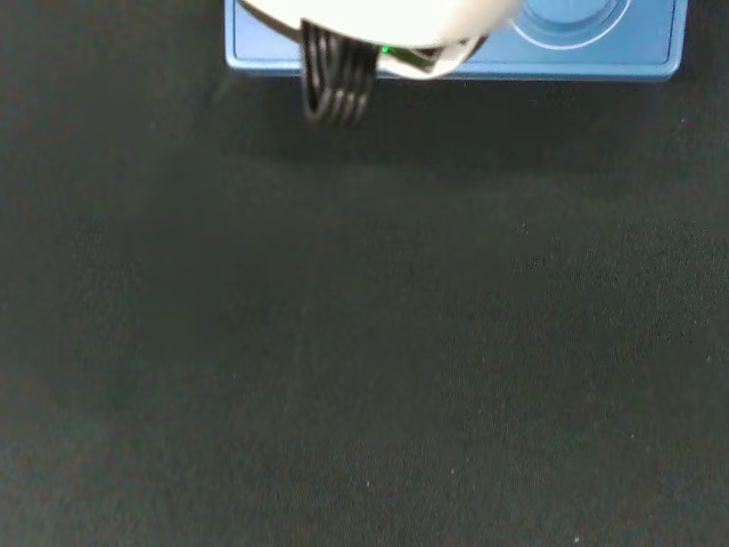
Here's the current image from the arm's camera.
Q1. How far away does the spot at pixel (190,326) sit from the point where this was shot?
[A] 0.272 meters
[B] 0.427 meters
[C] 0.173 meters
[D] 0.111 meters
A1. A

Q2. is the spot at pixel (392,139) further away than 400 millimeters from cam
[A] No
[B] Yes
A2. A

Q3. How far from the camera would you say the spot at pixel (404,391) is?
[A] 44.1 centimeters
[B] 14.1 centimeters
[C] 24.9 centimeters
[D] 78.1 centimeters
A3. C

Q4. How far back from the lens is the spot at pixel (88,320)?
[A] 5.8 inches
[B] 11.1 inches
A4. B

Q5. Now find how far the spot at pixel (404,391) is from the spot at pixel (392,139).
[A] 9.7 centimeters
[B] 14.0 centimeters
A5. A

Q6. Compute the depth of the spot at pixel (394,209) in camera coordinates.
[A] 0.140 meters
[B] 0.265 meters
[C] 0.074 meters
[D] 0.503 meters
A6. B

